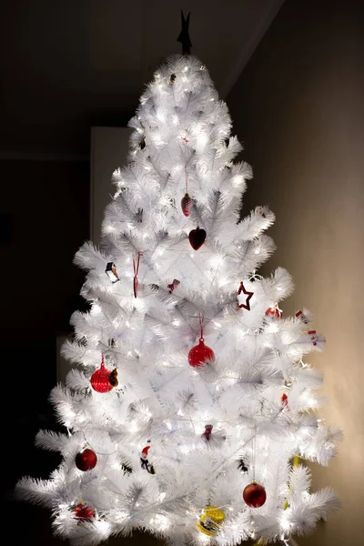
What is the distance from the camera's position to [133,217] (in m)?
1.51

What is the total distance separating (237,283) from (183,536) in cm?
77

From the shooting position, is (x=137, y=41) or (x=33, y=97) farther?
(x=33, y=97)

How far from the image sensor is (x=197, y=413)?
140 cm

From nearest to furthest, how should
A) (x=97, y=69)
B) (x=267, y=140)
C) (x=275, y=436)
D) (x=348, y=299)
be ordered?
(x=275, y=436) → (x=348, y=299) → (x=267, y=140) → (x=97, y=69)

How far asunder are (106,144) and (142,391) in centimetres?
251

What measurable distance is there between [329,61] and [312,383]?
1180mm

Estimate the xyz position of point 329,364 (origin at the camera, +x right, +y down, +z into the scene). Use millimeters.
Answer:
(552, 341, 1686)

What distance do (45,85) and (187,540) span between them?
9.35 ft

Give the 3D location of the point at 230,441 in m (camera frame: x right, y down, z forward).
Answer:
(0.15, 0.53, 1.42)

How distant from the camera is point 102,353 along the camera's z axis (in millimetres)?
1438

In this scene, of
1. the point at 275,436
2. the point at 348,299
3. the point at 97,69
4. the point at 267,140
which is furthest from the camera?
the point at 97,69

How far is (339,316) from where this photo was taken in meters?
1.60

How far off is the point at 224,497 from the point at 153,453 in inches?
10.1

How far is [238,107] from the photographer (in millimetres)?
2961

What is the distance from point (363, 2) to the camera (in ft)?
4.76

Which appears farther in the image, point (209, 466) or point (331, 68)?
point (331, 68)

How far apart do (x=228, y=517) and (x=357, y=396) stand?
56 cm

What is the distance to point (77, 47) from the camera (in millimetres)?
2605

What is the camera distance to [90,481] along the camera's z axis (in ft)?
4.80

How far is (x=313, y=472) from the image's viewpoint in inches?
72.6

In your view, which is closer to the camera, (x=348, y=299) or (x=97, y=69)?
(x=348, y=299)

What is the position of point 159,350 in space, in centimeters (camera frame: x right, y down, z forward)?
(-7, 24, 141)
